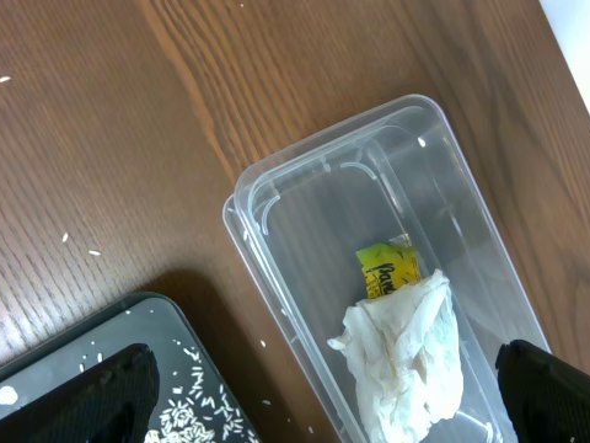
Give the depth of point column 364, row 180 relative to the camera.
Approximately 13.1 inches.
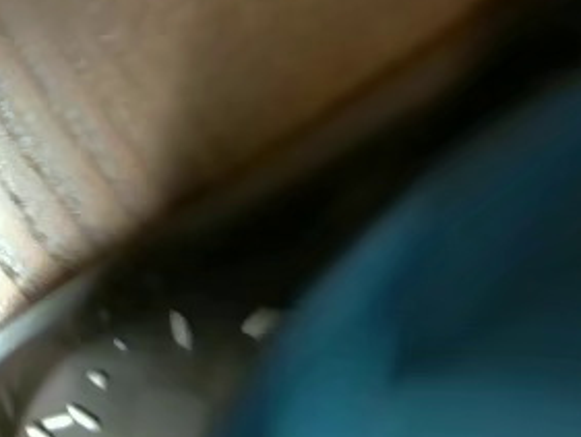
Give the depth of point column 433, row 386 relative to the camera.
Approximately 5.0 inches.
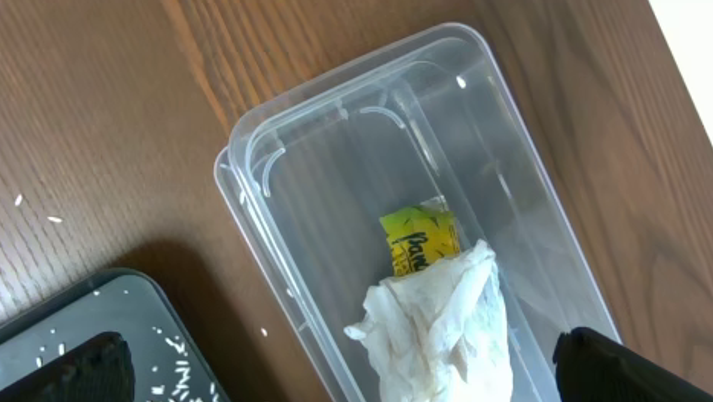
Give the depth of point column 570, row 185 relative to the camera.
Approximately 15.1 inches.
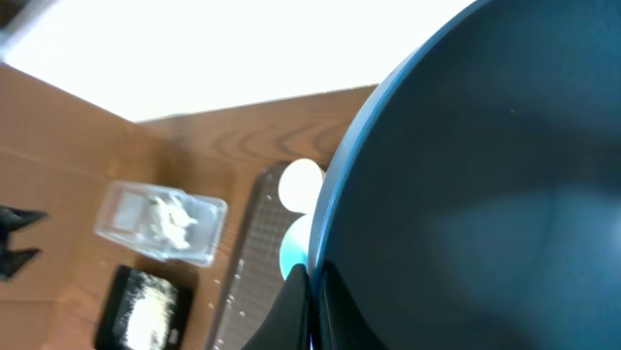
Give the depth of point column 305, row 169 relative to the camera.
Approximately 18.5 inches.
